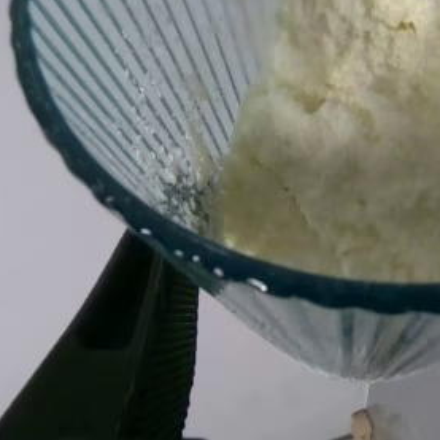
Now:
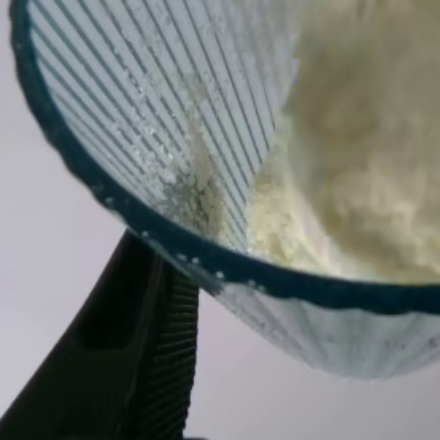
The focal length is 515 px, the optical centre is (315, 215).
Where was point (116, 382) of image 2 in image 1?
on the gripper
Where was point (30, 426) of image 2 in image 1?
on the gripper
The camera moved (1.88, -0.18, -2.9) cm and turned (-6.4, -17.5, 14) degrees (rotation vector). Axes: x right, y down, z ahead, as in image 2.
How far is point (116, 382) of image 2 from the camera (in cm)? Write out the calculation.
In image 1: it moves with the camera, so can't triangulate
Depth ~ 7.8 cm
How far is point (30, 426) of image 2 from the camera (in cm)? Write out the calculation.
In image 1: it moves with the camera, so can't triangulate
Depth ~ 7.2 cm
